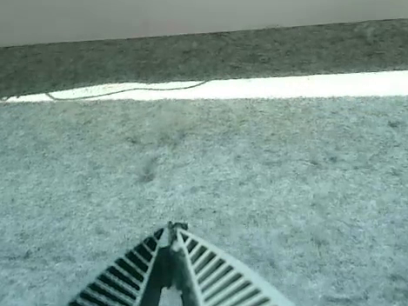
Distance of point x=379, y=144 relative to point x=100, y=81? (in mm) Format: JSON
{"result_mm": 260}

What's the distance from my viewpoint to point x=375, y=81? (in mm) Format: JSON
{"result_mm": 349}

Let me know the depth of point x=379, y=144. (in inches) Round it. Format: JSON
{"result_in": 11}

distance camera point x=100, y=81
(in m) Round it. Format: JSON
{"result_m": 0.39}

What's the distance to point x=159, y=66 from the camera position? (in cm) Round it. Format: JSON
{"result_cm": 40}

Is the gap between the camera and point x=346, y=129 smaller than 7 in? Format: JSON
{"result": false}

